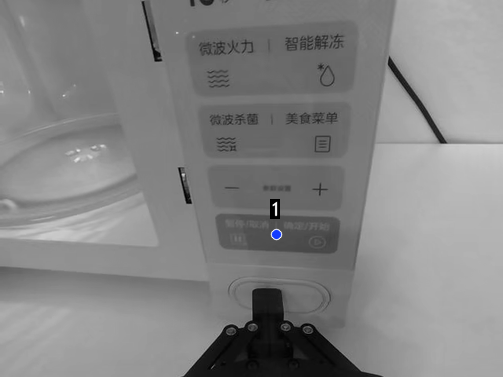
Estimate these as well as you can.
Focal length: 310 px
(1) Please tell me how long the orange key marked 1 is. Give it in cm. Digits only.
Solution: 6.0
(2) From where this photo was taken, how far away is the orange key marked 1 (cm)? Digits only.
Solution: 15.2
